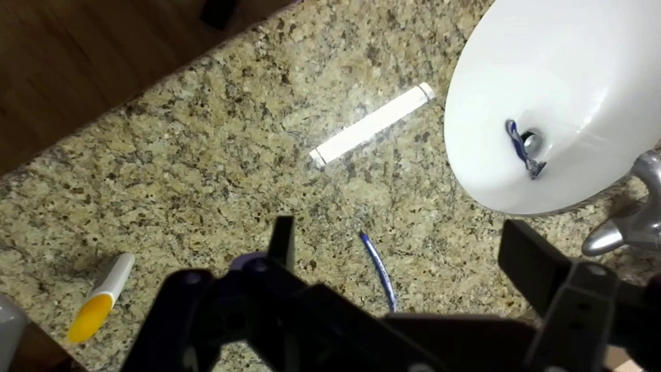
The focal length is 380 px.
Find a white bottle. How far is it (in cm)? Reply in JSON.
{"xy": [115, 276], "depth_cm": 37.9}
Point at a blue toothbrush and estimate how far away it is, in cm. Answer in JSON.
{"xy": [381, 271], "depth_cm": 51.5}
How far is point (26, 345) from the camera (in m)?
1.302
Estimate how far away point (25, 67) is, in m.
1.055
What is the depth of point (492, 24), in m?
0.455
